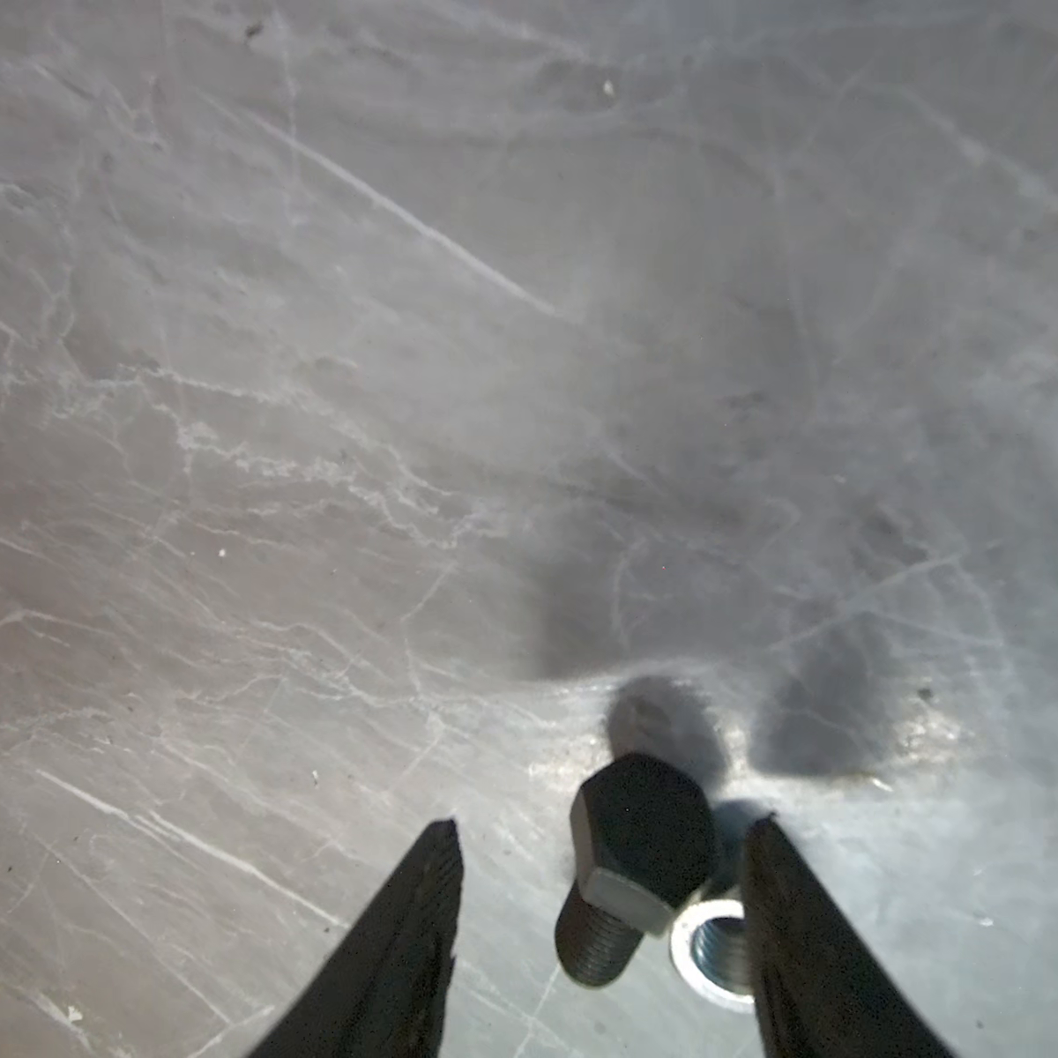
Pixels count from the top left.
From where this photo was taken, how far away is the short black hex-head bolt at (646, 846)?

9.8 cm from the camera.

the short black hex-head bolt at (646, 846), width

Maybe 2.2 cm.

